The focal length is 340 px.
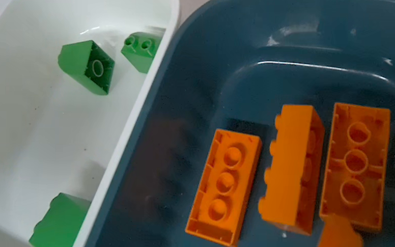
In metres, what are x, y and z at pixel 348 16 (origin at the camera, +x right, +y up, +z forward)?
(0.089, 0.059, 0.185)

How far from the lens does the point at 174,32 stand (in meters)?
0.216

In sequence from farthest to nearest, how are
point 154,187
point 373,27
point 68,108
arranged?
point 68,108 > point 154,187 > point 373,27

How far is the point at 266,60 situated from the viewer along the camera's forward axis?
0.245 m

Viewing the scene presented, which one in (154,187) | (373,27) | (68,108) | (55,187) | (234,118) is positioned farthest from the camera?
(68,108)

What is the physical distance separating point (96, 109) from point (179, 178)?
109 millimetres

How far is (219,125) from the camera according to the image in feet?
0.811

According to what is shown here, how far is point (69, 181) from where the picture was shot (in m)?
0.285

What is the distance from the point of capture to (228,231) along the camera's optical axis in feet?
0.702

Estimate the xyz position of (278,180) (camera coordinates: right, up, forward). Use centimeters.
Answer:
(4.6, -2.9, 19.0)

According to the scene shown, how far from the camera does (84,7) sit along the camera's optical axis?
1.034 ft

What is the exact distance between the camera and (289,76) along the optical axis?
0.237 m

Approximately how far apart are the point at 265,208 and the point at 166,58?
9.9cm

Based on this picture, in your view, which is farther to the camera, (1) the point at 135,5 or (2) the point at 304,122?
(1) the point at 135,5

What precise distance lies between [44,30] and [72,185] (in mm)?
132

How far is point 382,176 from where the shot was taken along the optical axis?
175 millimetres

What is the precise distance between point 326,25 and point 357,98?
51mm

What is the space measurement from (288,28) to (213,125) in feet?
0.270

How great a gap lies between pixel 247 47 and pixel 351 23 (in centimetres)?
7.4

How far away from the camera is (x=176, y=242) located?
0.230 m

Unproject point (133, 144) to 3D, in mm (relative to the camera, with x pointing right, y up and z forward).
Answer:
(-33, -9, 196)

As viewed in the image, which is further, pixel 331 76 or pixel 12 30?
pixel 12 30

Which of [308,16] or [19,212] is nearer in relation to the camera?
[308,16]
